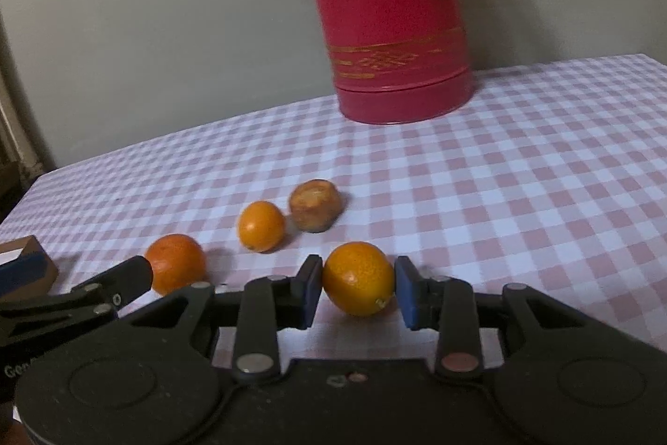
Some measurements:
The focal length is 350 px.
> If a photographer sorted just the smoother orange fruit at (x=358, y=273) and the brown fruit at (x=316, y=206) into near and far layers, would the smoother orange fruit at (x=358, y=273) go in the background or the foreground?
the foreground
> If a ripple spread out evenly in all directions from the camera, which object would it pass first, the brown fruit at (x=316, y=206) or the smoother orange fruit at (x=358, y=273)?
the smoother orange fruit
